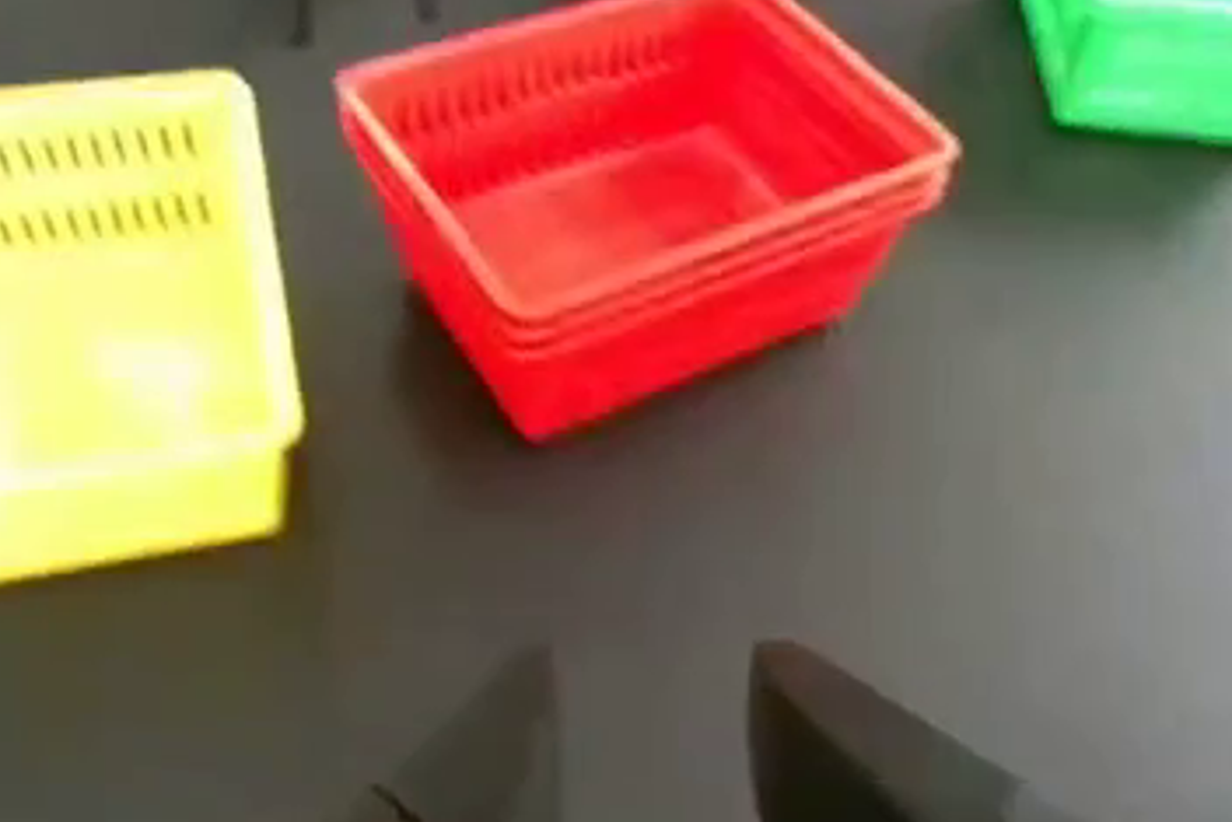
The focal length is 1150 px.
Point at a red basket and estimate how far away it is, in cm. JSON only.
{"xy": [656, 169], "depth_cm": 40.6}
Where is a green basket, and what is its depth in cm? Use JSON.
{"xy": [1184, 22], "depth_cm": 41.1}
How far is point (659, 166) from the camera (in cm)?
40.7
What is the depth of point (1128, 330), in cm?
39.6
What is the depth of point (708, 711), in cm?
30.1
